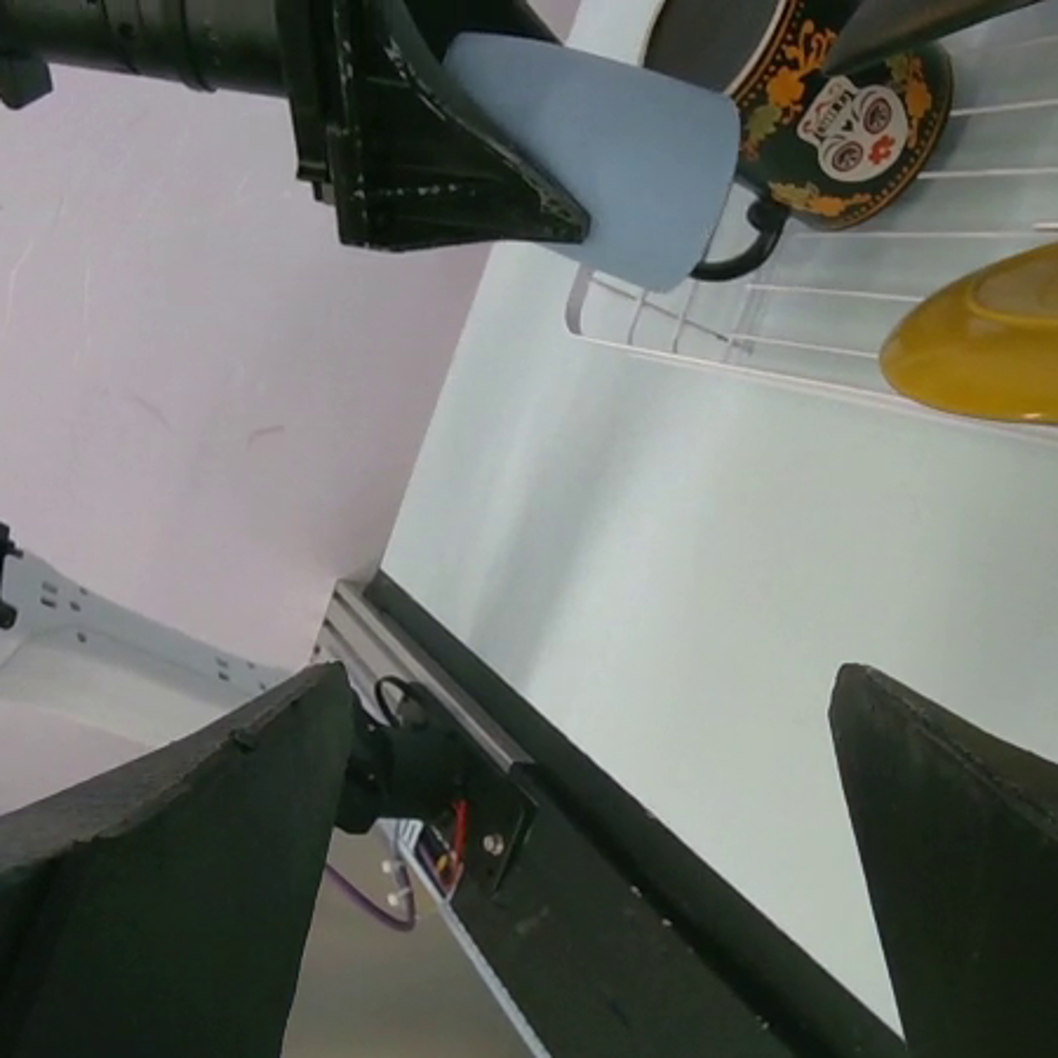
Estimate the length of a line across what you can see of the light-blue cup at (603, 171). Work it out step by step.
Physical span ≈ 7.0 cm
Opposite edges: (574, 259), (638, 67)
Span in pixels = √((638 - 574)² + (259 - 67)²) = 202 px
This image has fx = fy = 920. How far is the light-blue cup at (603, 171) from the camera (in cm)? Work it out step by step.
Distance from the camera = focal length × physical span / span in pixels = 920 × 7.0 / 202 = 31.9 cm
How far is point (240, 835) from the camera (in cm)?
10.2
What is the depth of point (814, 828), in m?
0.435
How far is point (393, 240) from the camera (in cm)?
32.4
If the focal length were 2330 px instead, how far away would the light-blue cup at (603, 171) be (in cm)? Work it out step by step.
Distance from the camera = focal length × physical span / span in pixels = 2330 × 7.0 / 202 = 80.7 cm
